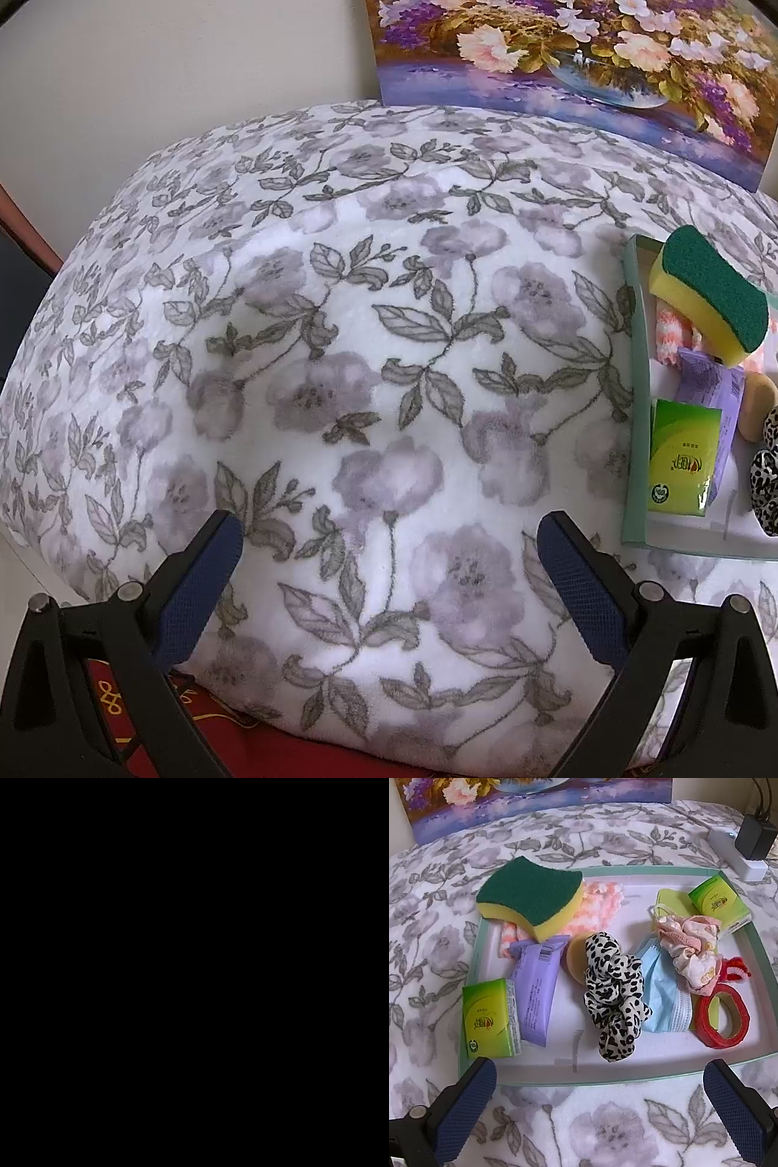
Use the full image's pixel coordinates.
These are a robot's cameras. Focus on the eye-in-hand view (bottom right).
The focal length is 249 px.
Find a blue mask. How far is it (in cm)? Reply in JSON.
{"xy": [660, 992], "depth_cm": 19.8}
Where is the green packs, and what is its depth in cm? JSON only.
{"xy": [488, 1015], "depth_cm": 18.4}
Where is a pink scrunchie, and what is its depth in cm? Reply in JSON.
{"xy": [691, 944], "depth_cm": 18.5}
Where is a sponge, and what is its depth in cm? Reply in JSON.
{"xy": [532, 895], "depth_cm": 21.0}
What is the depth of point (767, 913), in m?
0.273
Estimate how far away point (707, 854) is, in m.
0.326
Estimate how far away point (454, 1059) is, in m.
0.207
